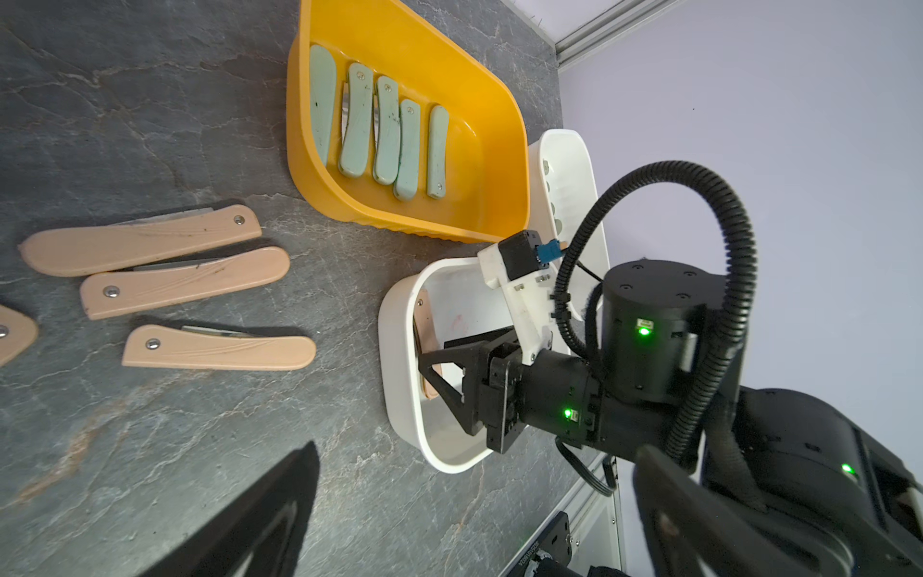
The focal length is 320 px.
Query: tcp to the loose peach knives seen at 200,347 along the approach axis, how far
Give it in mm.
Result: 96 mm
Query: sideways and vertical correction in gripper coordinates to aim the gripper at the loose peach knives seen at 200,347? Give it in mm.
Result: 159 mm left, 31 mm down
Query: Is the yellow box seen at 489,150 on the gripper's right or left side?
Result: right
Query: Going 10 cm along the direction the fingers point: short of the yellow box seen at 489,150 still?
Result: yes
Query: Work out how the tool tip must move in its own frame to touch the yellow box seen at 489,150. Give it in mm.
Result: 29 mm right, 47 mm up, 356 mm forward
